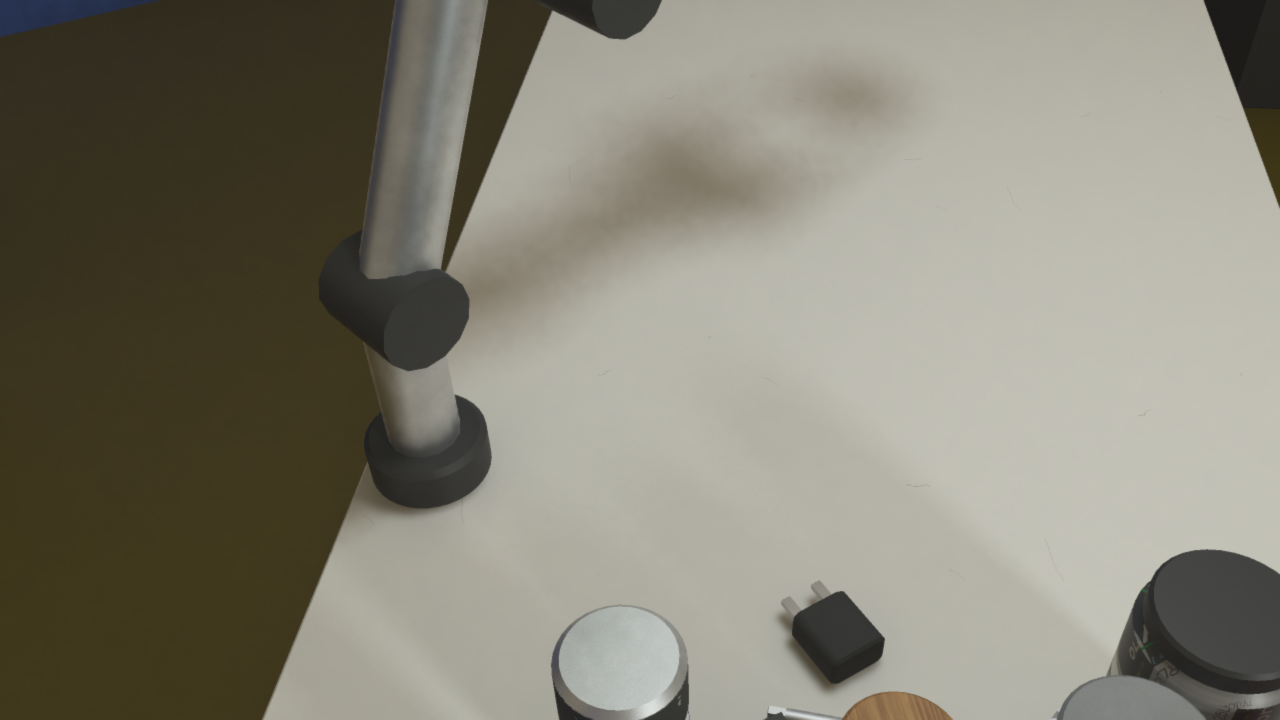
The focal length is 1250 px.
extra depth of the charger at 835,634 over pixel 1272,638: 16 centimetres.
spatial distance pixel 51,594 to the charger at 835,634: 140 centimetres.
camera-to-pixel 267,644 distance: 167 centimetres.
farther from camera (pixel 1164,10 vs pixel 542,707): Pixel 1164,10.
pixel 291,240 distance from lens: 232 centimetres.
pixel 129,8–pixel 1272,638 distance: 305 centimetres.
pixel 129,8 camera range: 302 centimetres.
